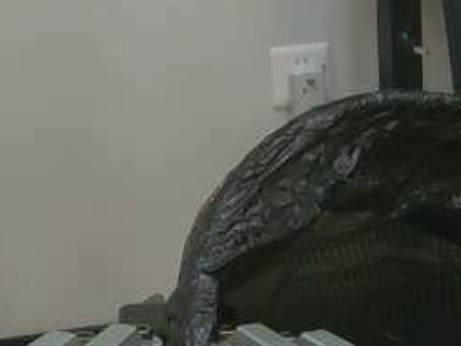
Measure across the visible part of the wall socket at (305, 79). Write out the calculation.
Actual span ≈ 7.5 cm
Edge pixels: (271, 81), (326, 78)
Apparent span = √((326 - 271)² + (81 - 78)²) = 55 px
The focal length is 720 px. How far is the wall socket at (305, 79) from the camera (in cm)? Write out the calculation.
Depth = focal length · actual span / apparent span = 720 · 7.5 / 55 = 98.2 cm
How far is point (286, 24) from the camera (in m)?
1.002
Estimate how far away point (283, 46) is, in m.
1.007
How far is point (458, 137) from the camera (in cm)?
25.8
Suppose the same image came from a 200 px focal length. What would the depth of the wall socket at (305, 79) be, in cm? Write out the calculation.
Depth = focal length · actual span / apparent span = 200 · 7.5 / 55 = 27.3 cm
